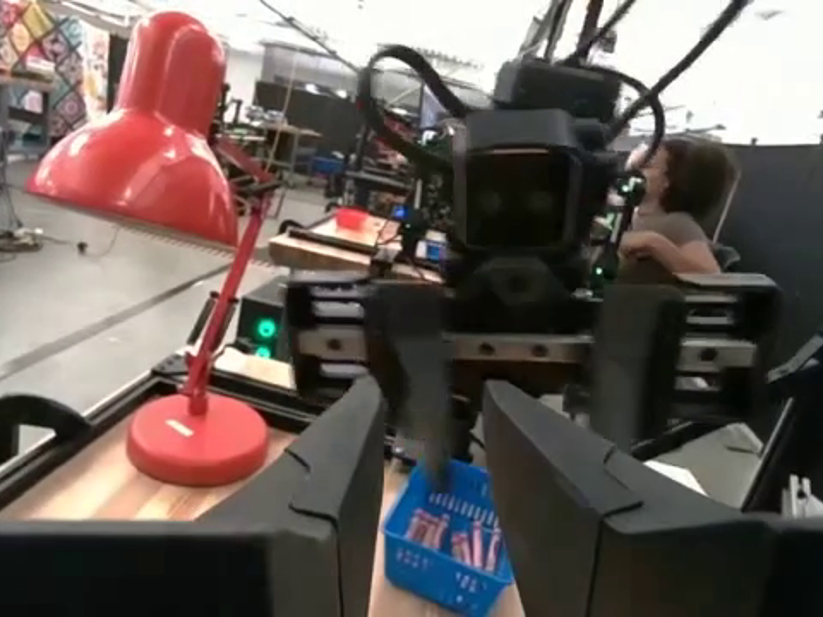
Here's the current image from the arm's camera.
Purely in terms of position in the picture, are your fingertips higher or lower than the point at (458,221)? lower
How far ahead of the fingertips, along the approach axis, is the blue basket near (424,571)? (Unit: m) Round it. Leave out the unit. 0.26
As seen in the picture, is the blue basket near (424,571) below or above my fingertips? below
